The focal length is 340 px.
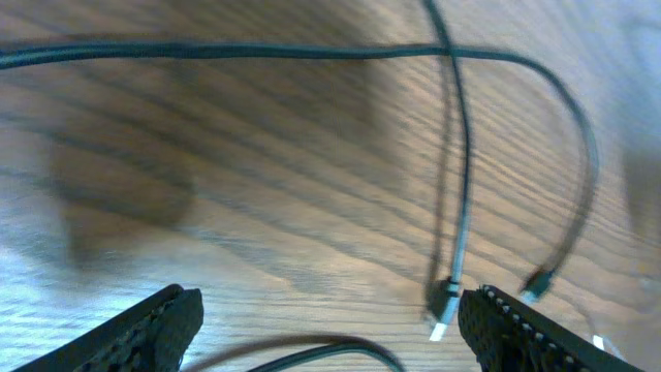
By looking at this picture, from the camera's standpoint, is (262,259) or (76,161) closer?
(76,161)

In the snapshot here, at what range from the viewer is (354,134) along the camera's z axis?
153mm

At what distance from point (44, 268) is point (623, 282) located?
0.442 metres

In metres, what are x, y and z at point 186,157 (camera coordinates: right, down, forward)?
(-0.052, -0.010, 0.119)

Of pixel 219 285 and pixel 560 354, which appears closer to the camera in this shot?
pixel 560 354

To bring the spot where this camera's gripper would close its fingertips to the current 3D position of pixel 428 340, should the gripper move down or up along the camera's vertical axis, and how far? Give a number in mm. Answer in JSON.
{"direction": "down", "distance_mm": 55}

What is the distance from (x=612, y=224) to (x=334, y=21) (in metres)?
0.320

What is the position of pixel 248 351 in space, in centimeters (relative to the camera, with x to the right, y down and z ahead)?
(-3.5, 6.9, 13.8)

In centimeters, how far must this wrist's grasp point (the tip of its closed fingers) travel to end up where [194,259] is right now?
5.8

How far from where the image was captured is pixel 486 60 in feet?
0.637

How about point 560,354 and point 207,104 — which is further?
point 207,104

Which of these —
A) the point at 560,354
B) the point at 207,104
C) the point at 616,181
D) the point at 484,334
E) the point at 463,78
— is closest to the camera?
the point at 560,354

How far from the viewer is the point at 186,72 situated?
11.6 centimetres

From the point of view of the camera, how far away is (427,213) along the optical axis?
182 mm

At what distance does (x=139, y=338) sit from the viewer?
0.073 meters

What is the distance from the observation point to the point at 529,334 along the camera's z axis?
0.233 ft

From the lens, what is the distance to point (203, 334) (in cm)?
12.8

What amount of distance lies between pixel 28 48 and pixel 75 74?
0.012m

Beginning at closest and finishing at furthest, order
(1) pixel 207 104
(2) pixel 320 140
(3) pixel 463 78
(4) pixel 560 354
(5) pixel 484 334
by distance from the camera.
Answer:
(4) pixel 560 354, (5) pixel 484 334, (1) pixel 207 104, (2) pixel 320 140, (3) pixel 463 78

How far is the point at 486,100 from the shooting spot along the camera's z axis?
0.197m

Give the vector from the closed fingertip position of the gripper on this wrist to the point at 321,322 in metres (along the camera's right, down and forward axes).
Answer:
(-0.004, 0.029, 0.059)

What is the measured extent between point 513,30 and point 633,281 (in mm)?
308

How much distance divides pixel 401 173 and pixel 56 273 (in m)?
0.142

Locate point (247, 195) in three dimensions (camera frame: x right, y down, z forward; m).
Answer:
(-0.034, 0.004, 0.131)

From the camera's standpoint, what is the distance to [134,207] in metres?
0.112

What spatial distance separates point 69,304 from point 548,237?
28.3 centimetres

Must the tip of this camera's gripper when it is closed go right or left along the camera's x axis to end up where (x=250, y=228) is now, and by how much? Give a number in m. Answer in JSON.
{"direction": "left", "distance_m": 0.032}
